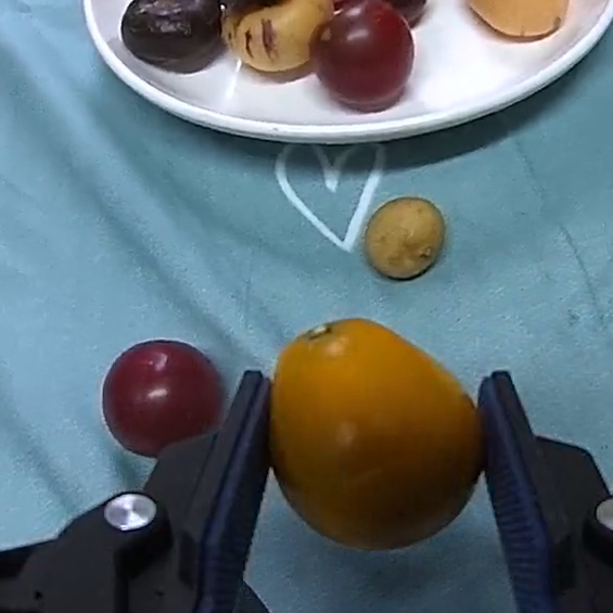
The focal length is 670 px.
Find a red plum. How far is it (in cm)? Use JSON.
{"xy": [160, 411], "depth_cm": 18.1}
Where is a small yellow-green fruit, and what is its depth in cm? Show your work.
Position in the image: (404, 238)
Endpoints: (397, 280), (411, 196)
Apparent size = √((411 - 397)² + (280 - 196)²) = 85 px
Actual size ≈ 2.8 cm
Distance from the camera = focal length · actual size / apparent size = 670 · 2.8 / 85 = 22.1 cm
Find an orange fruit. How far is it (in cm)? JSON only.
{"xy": [374, 436], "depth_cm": 10.1}
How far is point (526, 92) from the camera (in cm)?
23.0
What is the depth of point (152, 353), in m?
0.189
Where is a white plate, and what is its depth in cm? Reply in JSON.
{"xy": [483, 73], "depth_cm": 26.9}
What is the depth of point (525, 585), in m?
0.078
